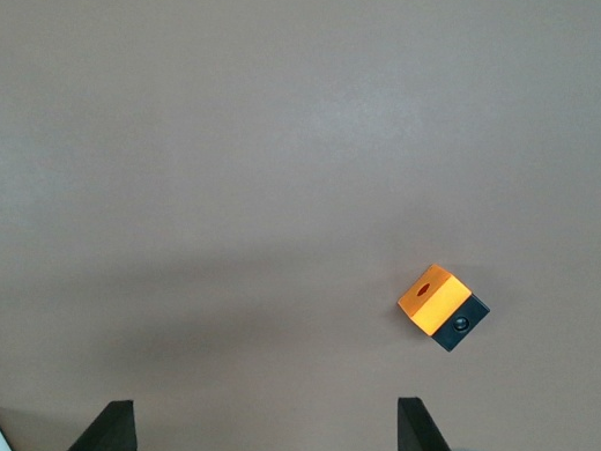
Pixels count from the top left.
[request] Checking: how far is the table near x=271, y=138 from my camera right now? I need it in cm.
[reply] 57.2 cm from the camera.
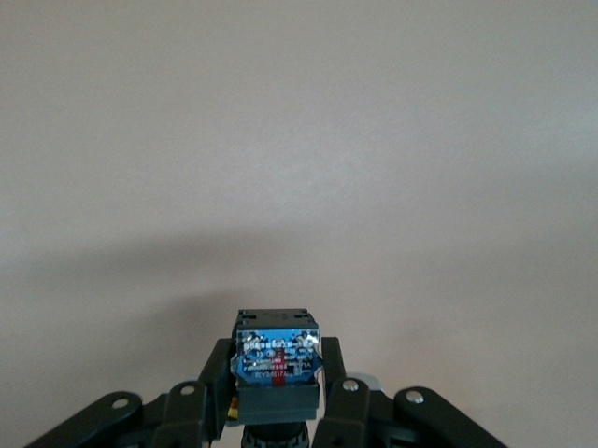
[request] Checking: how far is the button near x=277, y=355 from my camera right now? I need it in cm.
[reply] 14.4 cm from the camera.
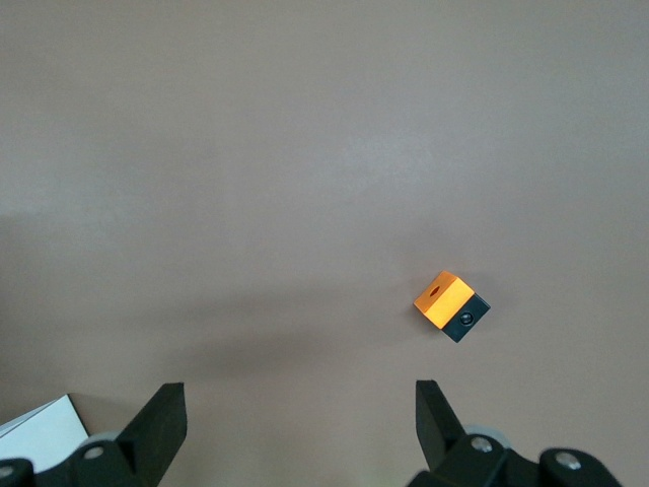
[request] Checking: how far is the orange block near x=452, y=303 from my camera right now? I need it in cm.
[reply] 54.8 cm from the camera.
